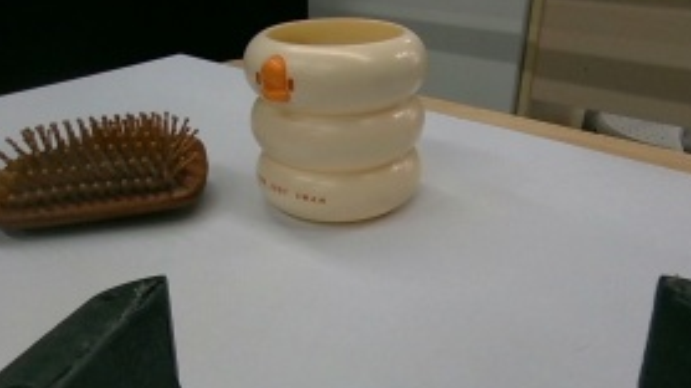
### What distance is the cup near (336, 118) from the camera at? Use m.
0.284 metres

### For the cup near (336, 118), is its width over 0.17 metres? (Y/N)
N

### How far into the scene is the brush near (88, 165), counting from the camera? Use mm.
324 millimetres

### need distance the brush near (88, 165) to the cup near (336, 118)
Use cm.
15.8 centimetres

